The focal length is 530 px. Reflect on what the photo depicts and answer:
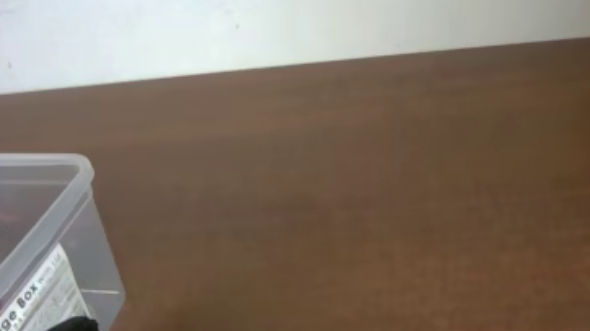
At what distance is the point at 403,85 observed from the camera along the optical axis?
0.544m

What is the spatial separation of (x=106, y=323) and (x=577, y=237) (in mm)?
300

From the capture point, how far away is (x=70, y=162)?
30.1 cm

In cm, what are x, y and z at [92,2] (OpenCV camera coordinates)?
(-21.7, -17.7, 59.4)

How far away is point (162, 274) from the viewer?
36.4 centimetres

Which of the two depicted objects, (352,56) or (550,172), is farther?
(352,56)

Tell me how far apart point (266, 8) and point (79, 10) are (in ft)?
0.666

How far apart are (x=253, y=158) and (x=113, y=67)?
267 mm

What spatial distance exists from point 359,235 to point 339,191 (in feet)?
0.175

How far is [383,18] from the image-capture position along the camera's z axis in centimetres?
58.9

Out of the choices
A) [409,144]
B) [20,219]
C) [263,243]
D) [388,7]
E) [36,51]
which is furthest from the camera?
[36,51]

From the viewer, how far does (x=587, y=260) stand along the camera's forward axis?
0.315m

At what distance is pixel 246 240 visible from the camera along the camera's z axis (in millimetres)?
379

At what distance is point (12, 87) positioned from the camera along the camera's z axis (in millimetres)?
656

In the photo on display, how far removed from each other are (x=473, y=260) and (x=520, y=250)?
0.032 meters

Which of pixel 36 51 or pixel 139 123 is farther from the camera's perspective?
pixel 36 51

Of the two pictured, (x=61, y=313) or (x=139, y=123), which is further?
(x=139, y=123)

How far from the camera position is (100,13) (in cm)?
60.1

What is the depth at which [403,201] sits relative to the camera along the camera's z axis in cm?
38.9

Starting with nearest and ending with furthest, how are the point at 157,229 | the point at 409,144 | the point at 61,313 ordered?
the point at 61,313, the point at 157,229, the point at 409,144

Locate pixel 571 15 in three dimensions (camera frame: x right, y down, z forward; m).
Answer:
(0.321, -0.174, 0.575)

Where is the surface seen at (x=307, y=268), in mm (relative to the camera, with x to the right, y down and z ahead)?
(9, 67, 348)

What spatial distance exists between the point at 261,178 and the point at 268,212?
46 mm
